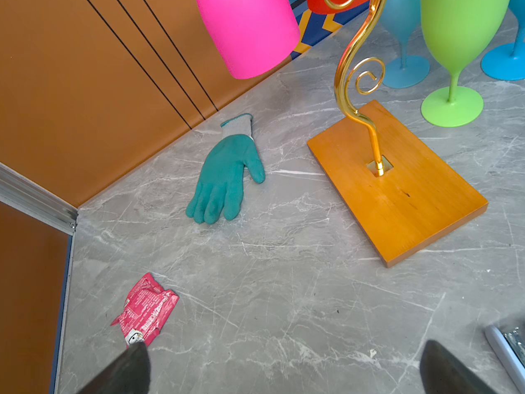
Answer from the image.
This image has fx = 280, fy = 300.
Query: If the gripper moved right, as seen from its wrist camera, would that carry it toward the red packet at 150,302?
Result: no
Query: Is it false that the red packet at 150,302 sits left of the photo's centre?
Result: no
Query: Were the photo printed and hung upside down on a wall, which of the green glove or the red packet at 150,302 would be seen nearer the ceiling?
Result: the red packet
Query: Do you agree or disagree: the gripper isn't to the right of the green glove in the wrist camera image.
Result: disagree
